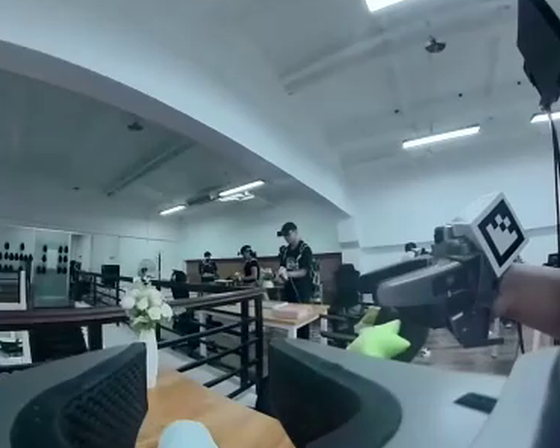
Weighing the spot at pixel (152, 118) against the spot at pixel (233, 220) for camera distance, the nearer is the spot at pixel (152, 118).
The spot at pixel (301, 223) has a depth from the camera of 5.37 m.
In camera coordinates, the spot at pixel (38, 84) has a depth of 1.48 m.
